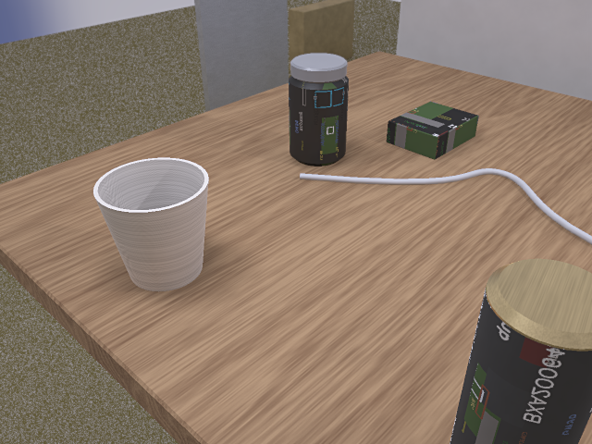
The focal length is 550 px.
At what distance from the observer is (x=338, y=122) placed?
0.577 metres

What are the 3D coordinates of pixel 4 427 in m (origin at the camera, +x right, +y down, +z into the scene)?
(-0.709, 0.500, 1.337)

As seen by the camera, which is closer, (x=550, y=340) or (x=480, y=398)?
(x=550, y=340)

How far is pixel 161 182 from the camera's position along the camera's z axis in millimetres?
449

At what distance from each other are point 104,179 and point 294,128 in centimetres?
23.2

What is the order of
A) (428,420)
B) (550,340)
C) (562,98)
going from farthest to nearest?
1. (562,98)
2. (428,420)
3. (550,340)

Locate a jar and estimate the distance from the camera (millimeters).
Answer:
(318, 108), 561 millimeters

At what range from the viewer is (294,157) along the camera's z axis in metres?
0.606

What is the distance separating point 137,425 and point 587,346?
1322 millimetres

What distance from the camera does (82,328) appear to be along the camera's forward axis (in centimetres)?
39.7

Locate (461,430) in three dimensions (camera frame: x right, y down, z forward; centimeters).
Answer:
(7.8, 9.8, 26.0)

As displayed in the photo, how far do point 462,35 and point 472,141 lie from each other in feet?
1.184

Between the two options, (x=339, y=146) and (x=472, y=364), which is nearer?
(x=472, y=364)

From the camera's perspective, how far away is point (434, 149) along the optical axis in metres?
0.608

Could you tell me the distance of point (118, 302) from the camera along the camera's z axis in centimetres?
41.7

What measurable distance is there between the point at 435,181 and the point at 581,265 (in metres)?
0.164

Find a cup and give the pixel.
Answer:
(158,234)

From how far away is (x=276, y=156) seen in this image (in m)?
0.624

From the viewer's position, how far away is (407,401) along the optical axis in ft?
1.109

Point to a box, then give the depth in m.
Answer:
[432,129], 0.615 m
